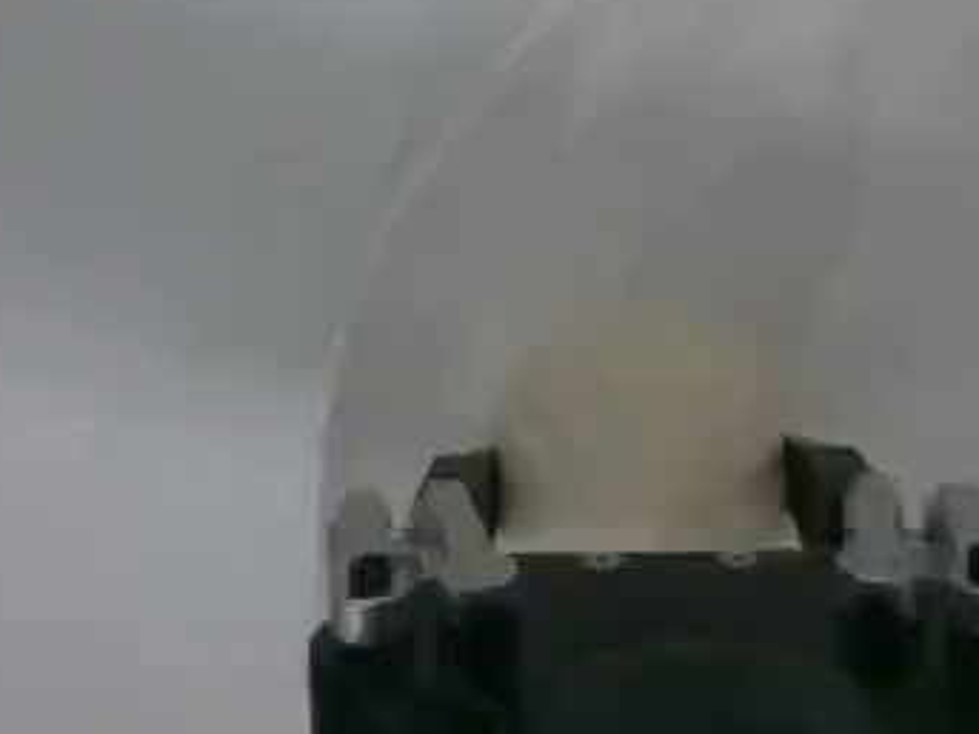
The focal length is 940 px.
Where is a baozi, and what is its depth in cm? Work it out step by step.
Location: (649, 412)
Endpoints: (491, 433), (777, 423)
Apparent size = √((777 − 491)² + (433 − 423)²) = 286 px
True size ≈ 6.2 cm
Depth = focal length × true size ÷ apparent size = 940 × 6.2 ÷ 286 = 20.4 cm
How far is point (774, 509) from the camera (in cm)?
19.6
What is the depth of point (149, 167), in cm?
25.3
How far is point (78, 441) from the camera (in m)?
0.248
